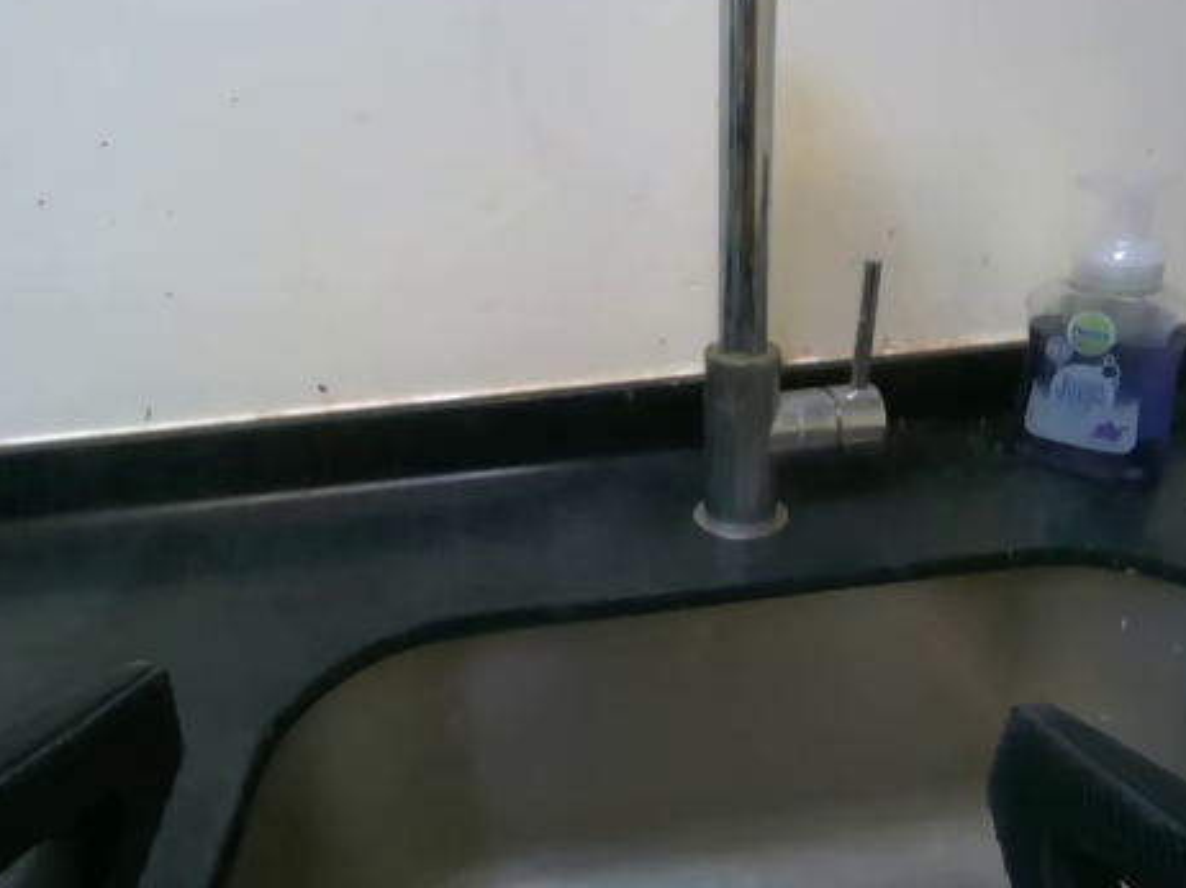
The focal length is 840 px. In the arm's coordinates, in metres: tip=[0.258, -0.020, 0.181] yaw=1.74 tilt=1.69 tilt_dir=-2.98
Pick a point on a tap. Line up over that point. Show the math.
Tap: at (738, 247)
Where the gripper would land: below the picture
Gap right in the picture ≈ 0.048 m
Gap up in the picture ≈ 0.375 m
Picture right, in the arm's axes = (cos(yaw), sin(yaw)) = (cos(1.74), sin(1.74)) = (-0.168, 0.986)
Picture up, in the arm's axes = (-sin(yaw), cos(yaw)) = (-0.986, -0.168)
Move = gap right · picture right + gap up · picture up = 0.048 · (-0.168, 0.986) + 0.375 · (-0.986, -0.168) = (-0.378, -0.016) m
Goal = tip + move = (0.258, -0.020) + (-0.378, -0.016) = (-0.120, -0.036) m
Length of the move = √((-0.378)² + (-0.016)²) = 0.378 m
Already lined up (within 0.02 m)? 0.378 ≥ 0.02, so no
